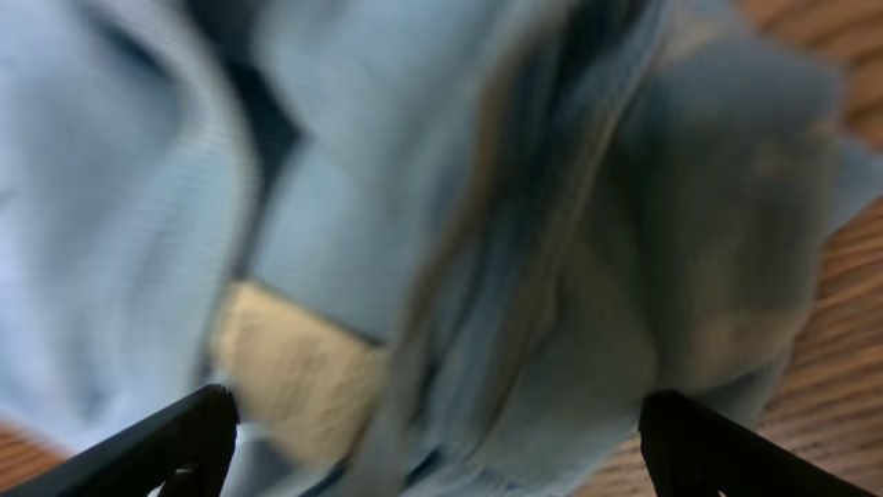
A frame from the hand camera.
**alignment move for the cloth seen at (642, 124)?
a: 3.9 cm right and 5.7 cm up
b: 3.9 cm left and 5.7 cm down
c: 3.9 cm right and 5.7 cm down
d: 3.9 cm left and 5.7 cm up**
a

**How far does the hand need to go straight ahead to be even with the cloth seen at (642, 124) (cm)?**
1.6 cm

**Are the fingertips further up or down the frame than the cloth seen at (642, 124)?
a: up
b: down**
b

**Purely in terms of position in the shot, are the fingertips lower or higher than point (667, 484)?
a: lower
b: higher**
b

